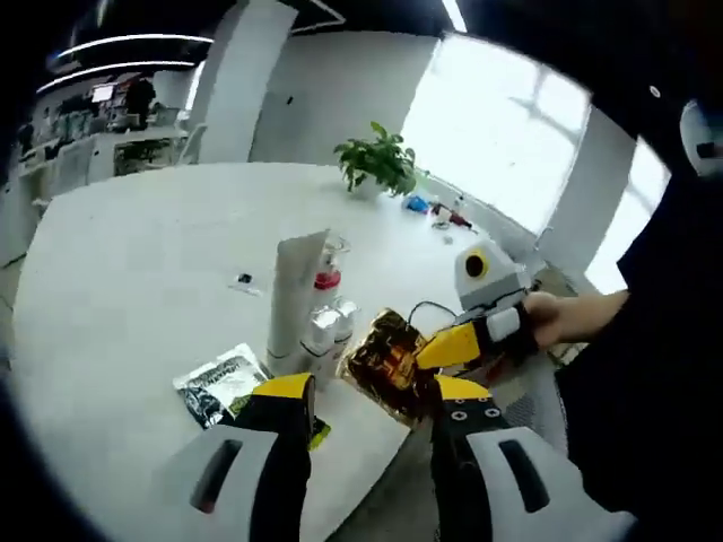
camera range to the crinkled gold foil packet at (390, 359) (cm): 14
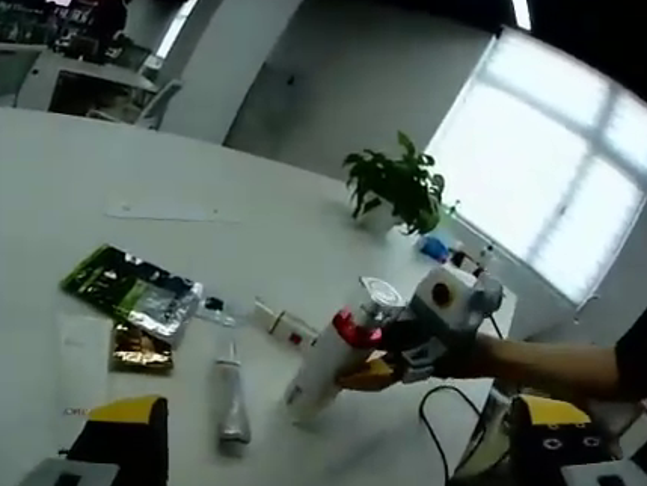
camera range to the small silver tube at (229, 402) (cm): 24
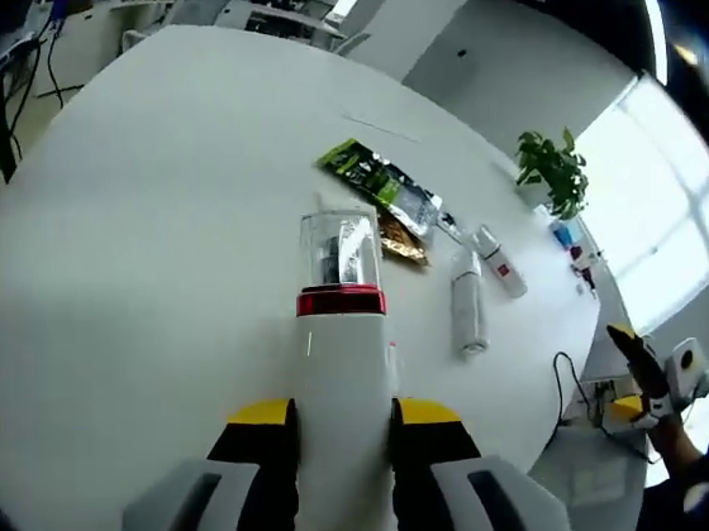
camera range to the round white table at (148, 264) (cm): 14
